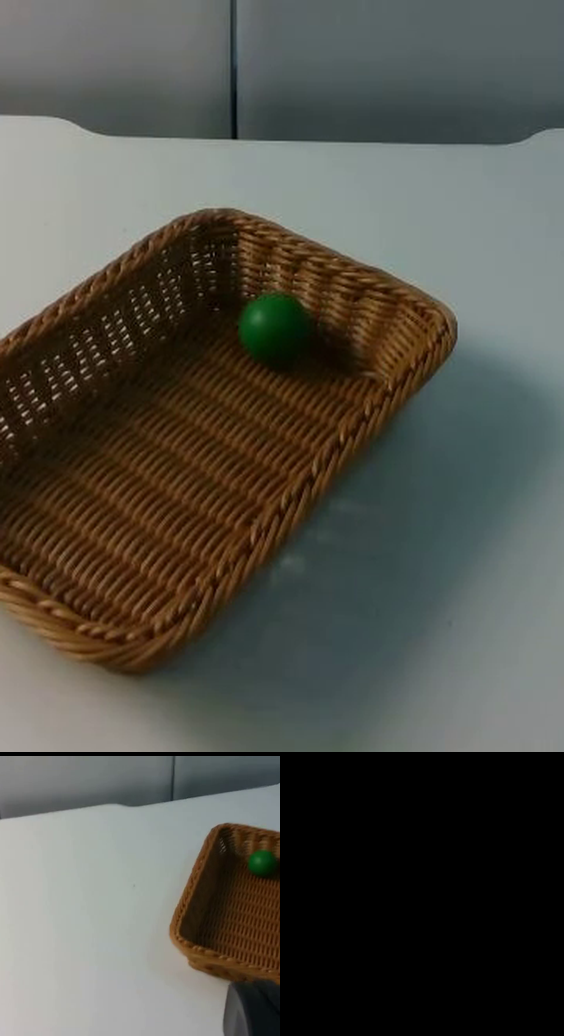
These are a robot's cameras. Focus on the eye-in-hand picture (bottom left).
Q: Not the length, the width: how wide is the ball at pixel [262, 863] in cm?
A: 4.8 centimetres
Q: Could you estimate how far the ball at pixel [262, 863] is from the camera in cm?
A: 58.0 centimetres
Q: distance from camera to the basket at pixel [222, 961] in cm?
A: 43.3 centimetres
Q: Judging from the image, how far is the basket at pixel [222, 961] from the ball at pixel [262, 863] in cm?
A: 22.5 centimetres
